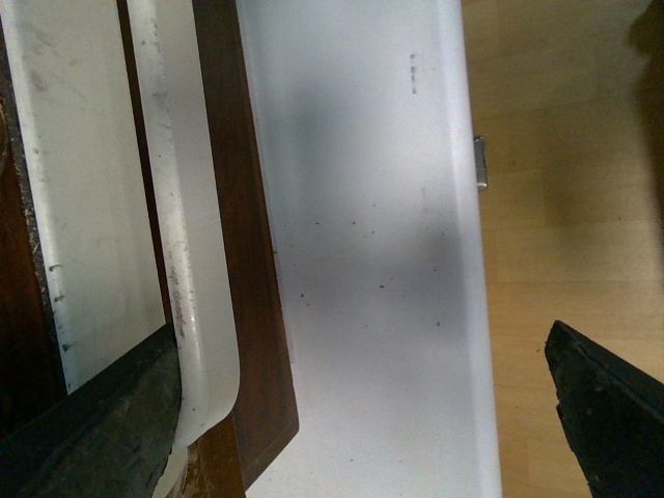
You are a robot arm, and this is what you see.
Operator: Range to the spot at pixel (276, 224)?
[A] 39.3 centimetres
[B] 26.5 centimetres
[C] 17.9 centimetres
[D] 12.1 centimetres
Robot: [B]
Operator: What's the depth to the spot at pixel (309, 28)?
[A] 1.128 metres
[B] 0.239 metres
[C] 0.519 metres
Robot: [B]
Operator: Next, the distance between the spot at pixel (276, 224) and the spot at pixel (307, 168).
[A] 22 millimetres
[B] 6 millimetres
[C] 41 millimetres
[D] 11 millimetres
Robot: [C]
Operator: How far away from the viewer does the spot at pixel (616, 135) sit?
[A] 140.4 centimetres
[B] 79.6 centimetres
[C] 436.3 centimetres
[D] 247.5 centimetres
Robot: [B]
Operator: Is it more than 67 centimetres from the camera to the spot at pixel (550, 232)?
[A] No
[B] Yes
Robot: [B]
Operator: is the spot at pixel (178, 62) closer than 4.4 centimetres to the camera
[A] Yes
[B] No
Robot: [B]
